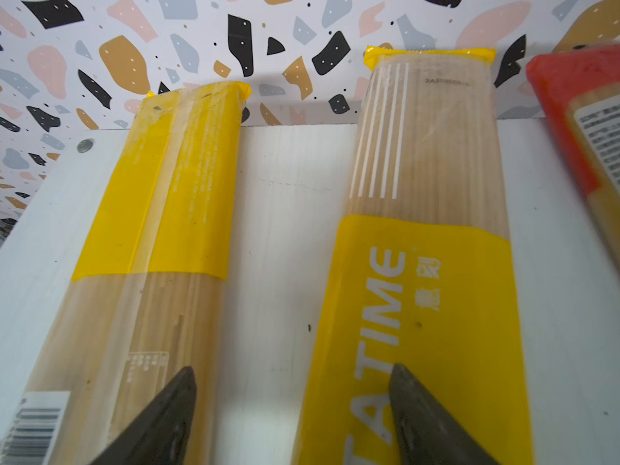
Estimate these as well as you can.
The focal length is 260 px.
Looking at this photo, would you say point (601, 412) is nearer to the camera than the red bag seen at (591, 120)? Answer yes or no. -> yes
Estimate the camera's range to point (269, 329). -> about 13.3 cm
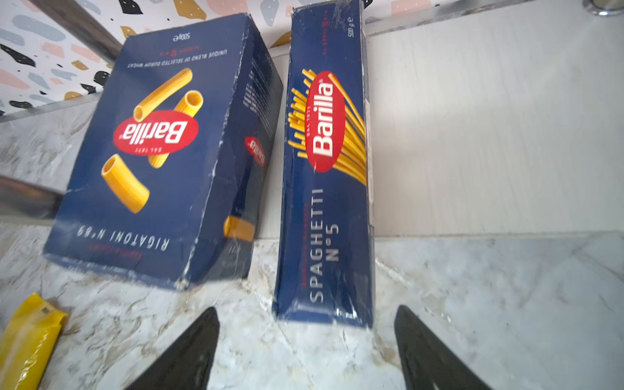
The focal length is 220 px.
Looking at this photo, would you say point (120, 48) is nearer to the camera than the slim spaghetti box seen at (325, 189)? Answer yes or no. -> no
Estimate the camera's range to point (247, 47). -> about 16.9 cm
